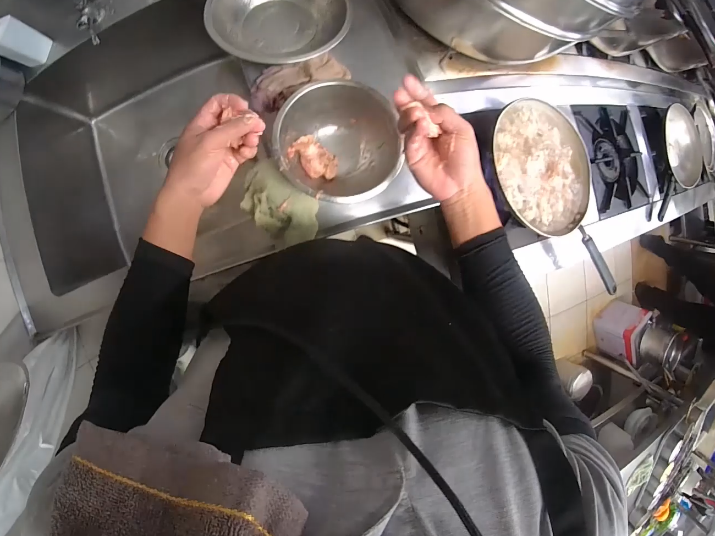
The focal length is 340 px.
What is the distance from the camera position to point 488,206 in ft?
1.217

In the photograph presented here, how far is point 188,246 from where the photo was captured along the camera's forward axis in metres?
0.345

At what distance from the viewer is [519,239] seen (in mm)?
670

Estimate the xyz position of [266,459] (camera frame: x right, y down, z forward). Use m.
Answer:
(-0.047, 0.104, 0.158)

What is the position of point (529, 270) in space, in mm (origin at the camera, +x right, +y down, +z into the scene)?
(882, -1, 1565)

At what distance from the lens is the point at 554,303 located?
1.548 m

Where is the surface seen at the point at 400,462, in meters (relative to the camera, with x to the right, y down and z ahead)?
(0.027, 0.106, 0.164)

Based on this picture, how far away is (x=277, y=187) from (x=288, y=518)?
421 mm

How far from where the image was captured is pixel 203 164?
31.1cm

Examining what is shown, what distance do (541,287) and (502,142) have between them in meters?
1.197

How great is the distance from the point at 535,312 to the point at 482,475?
0.257 m

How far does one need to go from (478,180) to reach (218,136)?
0.946 ft

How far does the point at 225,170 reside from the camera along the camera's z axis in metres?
0.353

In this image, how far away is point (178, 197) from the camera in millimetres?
312

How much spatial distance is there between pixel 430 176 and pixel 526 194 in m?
0.356

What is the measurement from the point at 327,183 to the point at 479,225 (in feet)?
0.834

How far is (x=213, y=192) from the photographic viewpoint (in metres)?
0.344

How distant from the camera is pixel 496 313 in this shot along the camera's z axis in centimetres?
33.6
